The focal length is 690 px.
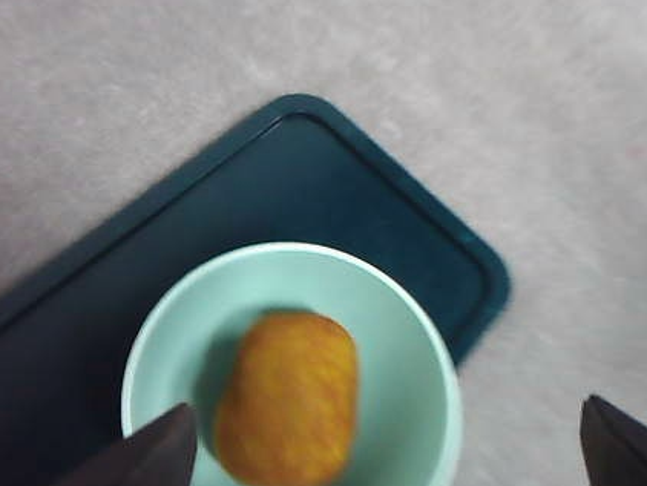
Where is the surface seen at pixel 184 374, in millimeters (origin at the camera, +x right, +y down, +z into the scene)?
(-57, 55, 295)

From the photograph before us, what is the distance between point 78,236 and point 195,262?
0.051 meters

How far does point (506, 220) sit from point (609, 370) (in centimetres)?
9.8

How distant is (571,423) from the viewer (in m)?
0.336

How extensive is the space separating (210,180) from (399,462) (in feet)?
0.538

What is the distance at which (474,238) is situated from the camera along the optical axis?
0.364 meters

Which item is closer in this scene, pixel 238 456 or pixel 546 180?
pixel 238 456

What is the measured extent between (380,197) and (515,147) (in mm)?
99

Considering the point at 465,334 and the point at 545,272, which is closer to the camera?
the point at 465,334

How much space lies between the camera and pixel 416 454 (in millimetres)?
269

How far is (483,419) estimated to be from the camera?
32.8 centimetres

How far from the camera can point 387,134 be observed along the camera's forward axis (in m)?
0.390

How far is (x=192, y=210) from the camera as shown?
1.118ft

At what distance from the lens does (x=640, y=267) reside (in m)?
0.390

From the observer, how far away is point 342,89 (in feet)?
1.301

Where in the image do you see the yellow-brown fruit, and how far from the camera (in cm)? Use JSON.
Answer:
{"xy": [287, 402], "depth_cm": 26.3}

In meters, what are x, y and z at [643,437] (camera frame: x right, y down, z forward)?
(0.047, 0.029, 0.099)
